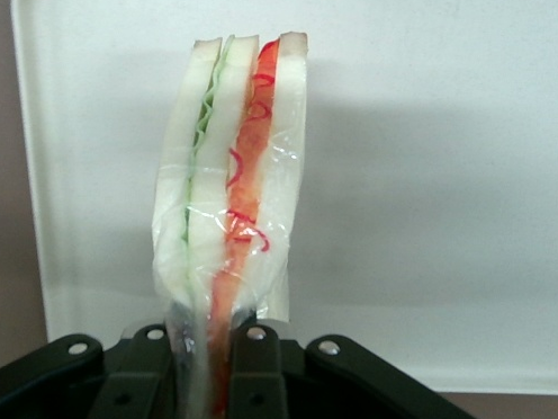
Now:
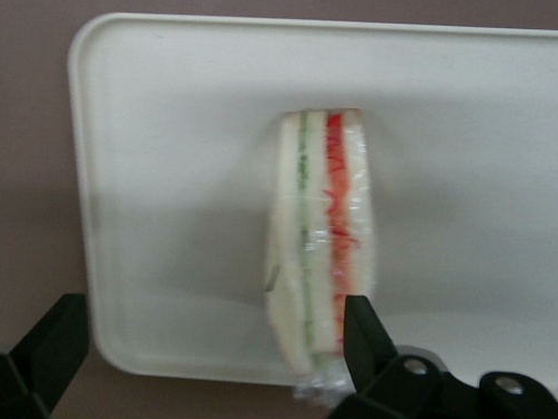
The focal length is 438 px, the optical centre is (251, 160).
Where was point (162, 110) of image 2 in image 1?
[125, 66]
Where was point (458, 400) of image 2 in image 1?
on the gripper
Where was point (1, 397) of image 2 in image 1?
on the gripper
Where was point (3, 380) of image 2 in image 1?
on the gripper
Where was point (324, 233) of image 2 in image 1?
moved
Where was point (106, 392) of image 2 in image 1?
hidden
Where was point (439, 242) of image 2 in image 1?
[441, 216]
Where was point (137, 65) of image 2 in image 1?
[94, 11]
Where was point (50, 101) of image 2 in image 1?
out of view
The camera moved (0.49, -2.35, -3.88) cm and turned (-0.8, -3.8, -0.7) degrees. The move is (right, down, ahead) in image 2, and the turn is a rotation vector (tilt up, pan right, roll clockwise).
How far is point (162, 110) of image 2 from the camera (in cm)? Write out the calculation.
Match in image 1: (125, 66)
Lens distortion: small
Without the rotation = (125, 66) rotated by (0.8, 3.8, 0.7) degrees = (157, 60)
Disparity in y = 60 - 110 = -50 px
Pixels from centre = 60 - 160 = -100 px
Depth = (focal length · move down - pixels from centre · move ahead) / disparity = (438 · (-2.35) - (-100) · (-3.88)) / (-50) = (-1029.3 - 388) / (-50) = -1417.3 / (-50) = 28.3 cm
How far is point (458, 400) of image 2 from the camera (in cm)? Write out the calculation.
Match in image 1: it moves with the camera, so can't triangulate
Depth by eye ≈ 9.9 cm
